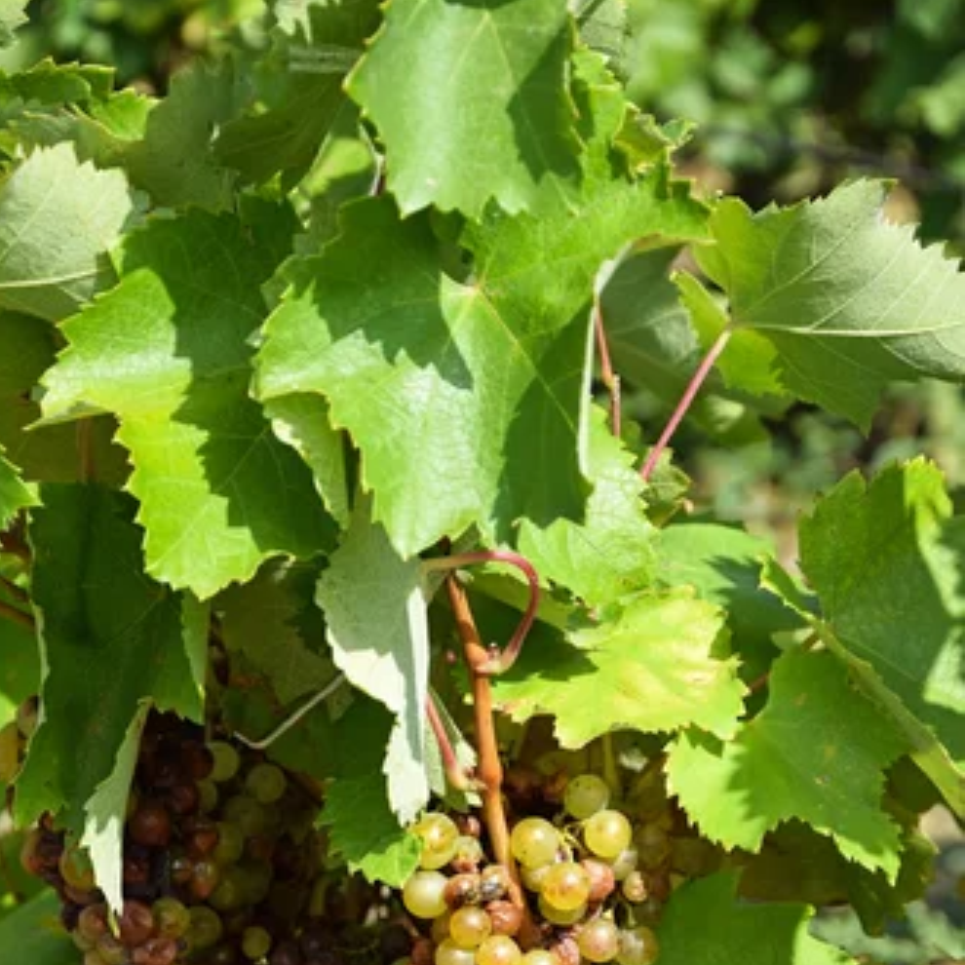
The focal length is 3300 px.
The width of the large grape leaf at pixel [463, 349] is 4 inches.
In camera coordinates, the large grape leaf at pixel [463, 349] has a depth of 36 inches.
